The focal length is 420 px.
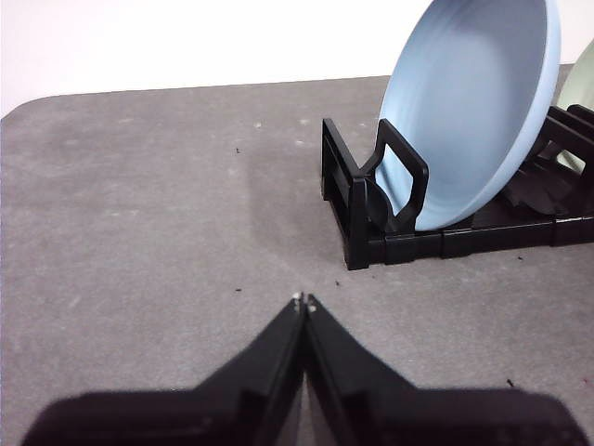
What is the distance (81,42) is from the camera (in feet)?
2.216

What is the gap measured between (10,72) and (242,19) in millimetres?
383

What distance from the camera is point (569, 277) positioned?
0.308 meters

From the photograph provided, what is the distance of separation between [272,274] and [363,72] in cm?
56.8

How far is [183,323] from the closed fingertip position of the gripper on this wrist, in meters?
0.170

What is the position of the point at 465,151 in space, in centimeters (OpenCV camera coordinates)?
(12.2, -5.4, 32.0)

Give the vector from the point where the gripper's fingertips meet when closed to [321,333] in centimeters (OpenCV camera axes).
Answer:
(0.4, 0.0, -3.1)

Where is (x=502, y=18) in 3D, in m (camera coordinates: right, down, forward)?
(0.142, -0.147, 0.303)

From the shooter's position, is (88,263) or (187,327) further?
(88,263)

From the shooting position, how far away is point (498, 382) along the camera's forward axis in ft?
0.779

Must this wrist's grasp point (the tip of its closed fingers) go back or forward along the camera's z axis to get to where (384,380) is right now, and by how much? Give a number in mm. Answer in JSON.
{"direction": "back", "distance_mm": 52}

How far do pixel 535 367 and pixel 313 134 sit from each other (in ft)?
1.251

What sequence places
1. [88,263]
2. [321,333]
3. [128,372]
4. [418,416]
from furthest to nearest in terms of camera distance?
[88,263] > [128,372] > [321,333] > [418,416]

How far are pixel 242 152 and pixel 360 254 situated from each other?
243 mm

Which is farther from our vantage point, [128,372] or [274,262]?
[274,262]

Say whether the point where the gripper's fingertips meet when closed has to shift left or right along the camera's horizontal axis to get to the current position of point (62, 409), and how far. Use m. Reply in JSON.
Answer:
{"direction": "left", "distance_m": 0.031}

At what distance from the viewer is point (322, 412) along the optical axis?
0.301ft

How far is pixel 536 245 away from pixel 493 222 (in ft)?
0.138

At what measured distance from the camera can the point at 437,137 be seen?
0.357 metres

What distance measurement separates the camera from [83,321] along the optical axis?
0.923 feet

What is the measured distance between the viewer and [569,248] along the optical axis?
33.5 cm

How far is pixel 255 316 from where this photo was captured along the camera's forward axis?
28.3cm

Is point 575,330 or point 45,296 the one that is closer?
point 575,330

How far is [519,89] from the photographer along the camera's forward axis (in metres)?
0.274

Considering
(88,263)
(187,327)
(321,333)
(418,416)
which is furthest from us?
(88,263)

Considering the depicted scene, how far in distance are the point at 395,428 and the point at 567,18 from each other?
94.3 cm

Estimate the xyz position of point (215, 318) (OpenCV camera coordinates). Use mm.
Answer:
(-59, 63, 282)
